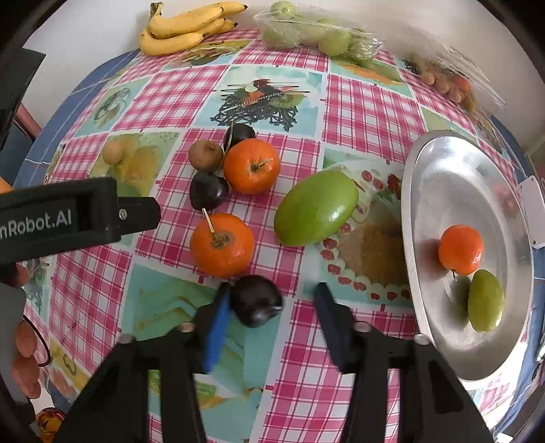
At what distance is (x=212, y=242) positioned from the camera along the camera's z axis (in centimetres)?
10.6

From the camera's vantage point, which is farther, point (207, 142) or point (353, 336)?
point (207, 142)

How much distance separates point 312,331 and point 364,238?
0.073 m

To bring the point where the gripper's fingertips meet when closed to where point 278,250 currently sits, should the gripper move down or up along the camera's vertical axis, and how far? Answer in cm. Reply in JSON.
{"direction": "up", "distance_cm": 2.6}

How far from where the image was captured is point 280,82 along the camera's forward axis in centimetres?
18.9

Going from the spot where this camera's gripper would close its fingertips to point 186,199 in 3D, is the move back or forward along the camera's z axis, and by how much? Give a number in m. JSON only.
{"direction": "forward", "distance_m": 0.020}

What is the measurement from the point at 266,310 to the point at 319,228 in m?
0.053

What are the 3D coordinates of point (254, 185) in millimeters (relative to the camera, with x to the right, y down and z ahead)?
(-11, -31, 128)

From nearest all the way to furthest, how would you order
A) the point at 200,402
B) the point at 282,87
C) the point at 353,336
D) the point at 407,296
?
the point at 353,336 → the point at 200,402 → the point at 407,296 → the point at 282,87

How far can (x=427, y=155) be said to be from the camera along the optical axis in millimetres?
134

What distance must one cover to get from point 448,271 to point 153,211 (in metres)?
0.220

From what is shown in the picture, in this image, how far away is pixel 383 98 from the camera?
0.182 metres

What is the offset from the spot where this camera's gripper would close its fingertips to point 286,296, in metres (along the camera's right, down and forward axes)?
(0.008, 0.003, -0.002)

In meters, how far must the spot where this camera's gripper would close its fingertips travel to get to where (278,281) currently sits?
0.007

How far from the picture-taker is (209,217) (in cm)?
11.6

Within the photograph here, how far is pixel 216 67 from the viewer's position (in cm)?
20.4

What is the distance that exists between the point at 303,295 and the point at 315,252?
0.029 metres

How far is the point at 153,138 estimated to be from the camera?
0.170m

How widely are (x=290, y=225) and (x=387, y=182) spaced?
99 mm

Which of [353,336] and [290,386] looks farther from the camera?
[290,386]

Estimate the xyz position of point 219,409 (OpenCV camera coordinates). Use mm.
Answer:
(-35, 118, 102)

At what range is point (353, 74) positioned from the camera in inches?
7.68

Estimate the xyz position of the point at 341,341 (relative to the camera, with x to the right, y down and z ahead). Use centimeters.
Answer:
(2.7, 4.1, 7.0)

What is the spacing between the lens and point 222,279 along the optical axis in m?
0.130

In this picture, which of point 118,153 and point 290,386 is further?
point 118,153

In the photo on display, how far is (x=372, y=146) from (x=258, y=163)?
111 mm

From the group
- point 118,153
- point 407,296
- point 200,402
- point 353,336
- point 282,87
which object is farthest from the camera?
point 282,87
